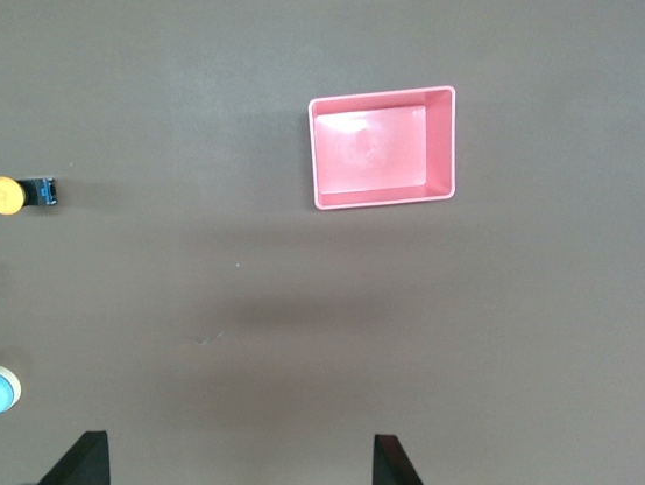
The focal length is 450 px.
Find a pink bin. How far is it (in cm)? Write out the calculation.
Location: (382, 146)
Edge pixels: (312, 153), (454, 142)
Span in pixels = sqrt((454 - 312)**2 + (153 - 142)**2) = 142 px
Real span ~ 15.2 cm
Depth = focal length * real span / span in pixels = 450 * 15.2 / 142 = 48.2 cm
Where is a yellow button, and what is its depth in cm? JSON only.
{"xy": [5, 192], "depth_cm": 45.9}
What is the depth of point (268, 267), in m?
0.555
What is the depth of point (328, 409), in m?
0.604
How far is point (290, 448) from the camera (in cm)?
62.1
